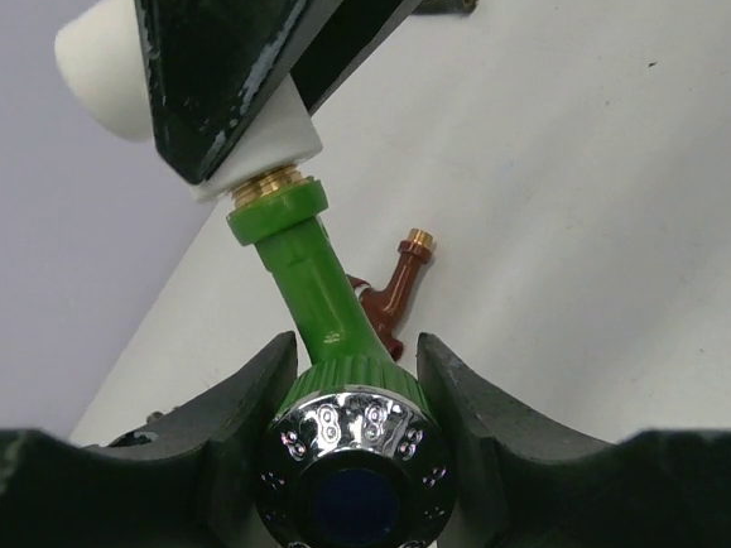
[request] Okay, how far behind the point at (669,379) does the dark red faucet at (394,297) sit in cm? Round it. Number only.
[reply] 12
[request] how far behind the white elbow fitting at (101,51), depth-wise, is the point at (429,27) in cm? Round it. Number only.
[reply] 41
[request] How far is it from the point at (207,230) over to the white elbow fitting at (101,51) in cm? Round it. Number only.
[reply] 58
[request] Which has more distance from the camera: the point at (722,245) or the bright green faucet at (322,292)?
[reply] point at (722,245)
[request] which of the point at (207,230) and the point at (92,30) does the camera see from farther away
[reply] point at (207,230)
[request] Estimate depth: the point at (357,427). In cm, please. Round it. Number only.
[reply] 9
